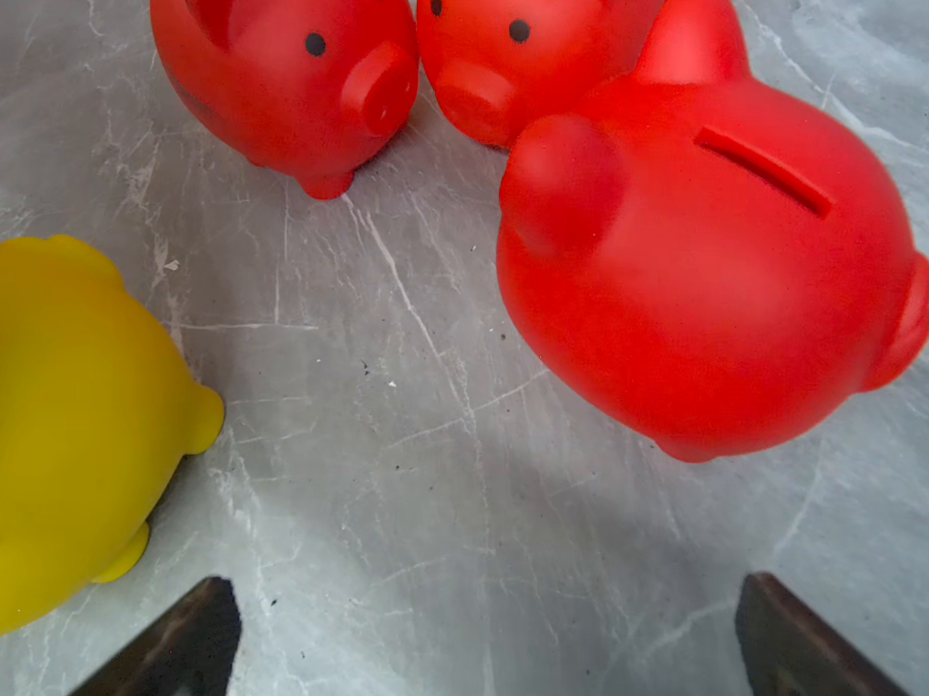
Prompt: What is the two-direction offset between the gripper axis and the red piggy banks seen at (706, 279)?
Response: You'd move 48mm right and 43mm up.

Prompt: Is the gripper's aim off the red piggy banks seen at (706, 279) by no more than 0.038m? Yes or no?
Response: No

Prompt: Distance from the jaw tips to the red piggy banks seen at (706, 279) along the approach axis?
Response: I'd say 43mm.

